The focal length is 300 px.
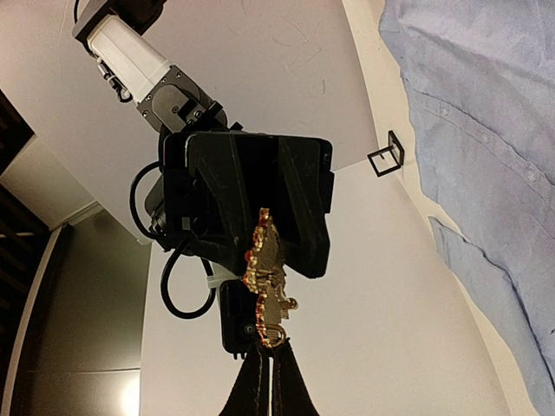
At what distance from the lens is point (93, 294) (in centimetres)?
110.8

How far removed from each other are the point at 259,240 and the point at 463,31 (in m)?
0.303

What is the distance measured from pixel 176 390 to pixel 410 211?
2.638 feet

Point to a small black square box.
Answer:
(386, 160)

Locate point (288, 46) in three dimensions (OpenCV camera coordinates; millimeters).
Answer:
(49, -397, 677)

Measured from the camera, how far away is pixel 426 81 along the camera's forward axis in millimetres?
363

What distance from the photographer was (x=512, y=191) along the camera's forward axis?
0.258 metres

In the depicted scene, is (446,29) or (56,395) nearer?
(446,29)

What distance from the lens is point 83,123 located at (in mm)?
753

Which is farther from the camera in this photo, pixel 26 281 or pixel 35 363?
pixel 26 281

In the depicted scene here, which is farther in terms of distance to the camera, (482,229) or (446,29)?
(482,229)

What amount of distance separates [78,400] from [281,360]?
1.207 m

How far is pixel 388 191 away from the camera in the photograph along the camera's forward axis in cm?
82.4

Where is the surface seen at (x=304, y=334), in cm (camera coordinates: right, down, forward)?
(8.5, 31.5, 65.4)

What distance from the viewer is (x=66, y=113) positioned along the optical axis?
2.364 ft

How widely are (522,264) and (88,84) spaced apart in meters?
0.999

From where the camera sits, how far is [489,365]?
42.1 cm

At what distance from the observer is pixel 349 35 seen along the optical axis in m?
0.661
